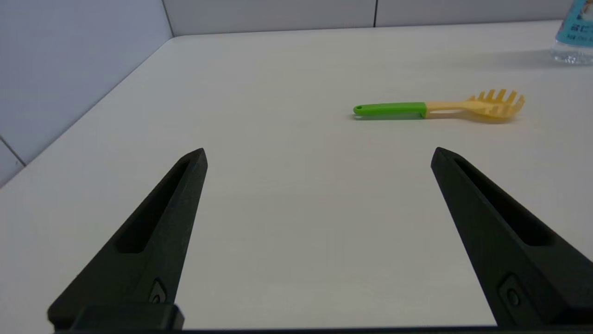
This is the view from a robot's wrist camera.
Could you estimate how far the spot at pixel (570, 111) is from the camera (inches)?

Estimated at 12.7 in.

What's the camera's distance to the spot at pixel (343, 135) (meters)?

Maybe 0.315 m.

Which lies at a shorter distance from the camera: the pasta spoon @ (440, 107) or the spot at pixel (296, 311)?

Pretty sure it's the spot at pixel (296, 311).

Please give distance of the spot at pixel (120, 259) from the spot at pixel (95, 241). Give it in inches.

7.8 in or so.

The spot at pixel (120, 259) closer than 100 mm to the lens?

Yes

